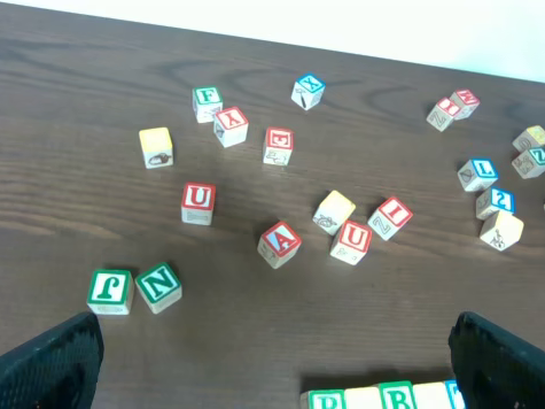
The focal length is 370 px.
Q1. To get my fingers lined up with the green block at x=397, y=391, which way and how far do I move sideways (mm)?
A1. 104 mm right.

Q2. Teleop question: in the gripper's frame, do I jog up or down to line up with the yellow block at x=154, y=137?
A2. Down.

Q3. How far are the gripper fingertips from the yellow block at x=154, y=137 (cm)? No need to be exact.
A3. 35 cm.

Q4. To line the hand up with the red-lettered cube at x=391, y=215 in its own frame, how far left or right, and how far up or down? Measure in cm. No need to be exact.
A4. 13 cm right, 12 cm down.

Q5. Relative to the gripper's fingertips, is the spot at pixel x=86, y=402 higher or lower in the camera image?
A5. Lower.

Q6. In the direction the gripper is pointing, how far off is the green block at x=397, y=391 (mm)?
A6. 138 mm.

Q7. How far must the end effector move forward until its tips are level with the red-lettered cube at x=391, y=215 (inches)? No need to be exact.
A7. 11 in.

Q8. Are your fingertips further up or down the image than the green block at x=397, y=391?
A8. Up.

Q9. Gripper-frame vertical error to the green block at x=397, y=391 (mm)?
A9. 205 mm down.

